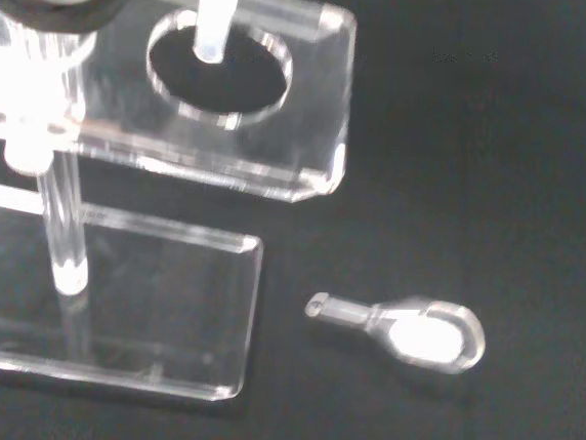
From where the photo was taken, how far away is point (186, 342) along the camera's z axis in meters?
0.345

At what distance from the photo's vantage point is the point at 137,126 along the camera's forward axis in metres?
0.182

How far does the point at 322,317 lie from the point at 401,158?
0.465 ft

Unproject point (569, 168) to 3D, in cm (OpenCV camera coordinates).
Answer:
(21.3, -4.0, 48.3)

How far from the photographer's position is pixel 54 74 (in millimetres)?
183

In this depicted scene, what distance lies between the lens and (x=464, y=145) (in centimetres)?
46.9

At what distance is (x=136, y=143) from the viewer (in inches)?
7.09

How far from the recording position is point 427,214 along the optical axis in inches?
16.86

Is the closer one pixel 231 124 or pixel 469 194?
pixel 231 124

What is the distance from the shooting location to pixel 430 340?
373mm

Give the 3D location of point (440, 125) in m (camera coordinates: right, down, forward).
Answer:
(0.112, -0.072, 0.474)

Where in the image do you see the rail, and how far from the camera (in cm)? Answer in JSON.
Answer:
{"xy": [280, 164], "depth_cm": 18.6}

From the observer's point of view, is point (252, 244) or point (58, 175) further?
point (252, 244)

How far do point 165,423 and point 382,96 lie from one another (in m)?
0.283

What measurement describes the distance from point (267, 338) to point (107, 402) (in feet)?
0.297

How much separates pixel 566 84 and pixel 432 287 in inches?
9.94

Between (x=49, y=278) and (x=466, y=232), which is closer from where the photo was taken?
(x=49, y=278)

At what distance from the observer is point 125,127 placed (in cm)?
18.1
